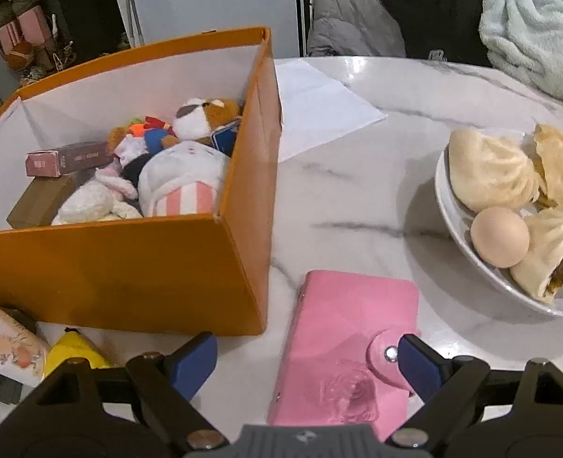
The camera sees point (x=78, y=112) at a depth of three hundred eighteen millimetres.
Comparing point (x=181, y=383) and the pink wallet located at (x=343, y=347), the smaller distance from the camera belongs to point (x=181, y=383).
The estimated distance from point (x=557, y=304) to point (x=538, y=229) is fifty-five millimetres.
The distance between the lens and point (x=432, y=368) is ninety millimetres.
